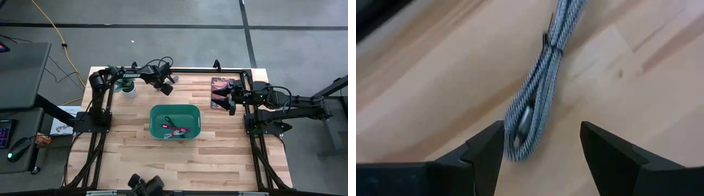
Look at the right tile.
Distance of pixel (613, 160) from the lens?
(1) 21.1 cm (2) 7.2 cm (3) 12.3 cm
2
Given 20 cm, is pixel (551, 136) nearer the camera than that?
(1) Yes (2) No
1
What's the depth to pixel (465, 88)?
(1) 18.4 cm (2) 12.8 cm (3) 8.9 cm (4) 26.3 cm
2
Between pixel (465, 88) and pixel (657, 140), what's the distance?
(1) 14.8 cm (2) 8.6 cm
1
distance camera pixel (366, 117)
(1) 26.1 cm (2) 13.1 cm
2
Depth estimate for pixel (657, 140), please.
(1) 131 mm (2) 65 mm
1
